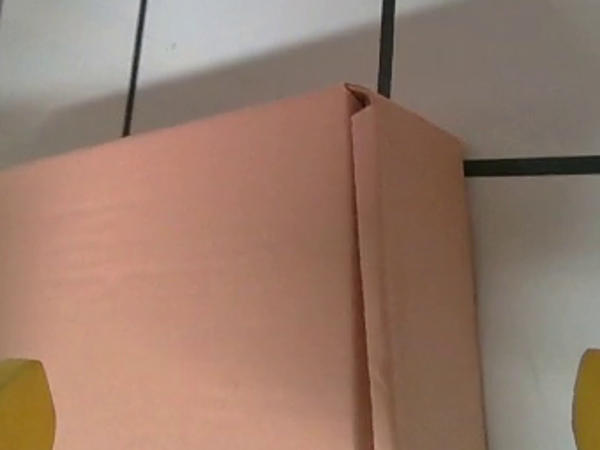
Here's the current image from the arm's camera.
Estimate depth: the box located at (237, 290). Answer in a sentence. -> The distance from the camera to the box located at (237, 290) is 140 mm.
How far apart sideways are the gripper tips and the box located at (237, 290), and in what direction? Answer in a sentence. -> I need to move sideways to line up with the box located at (237, 290), and the move is 14 mm left.
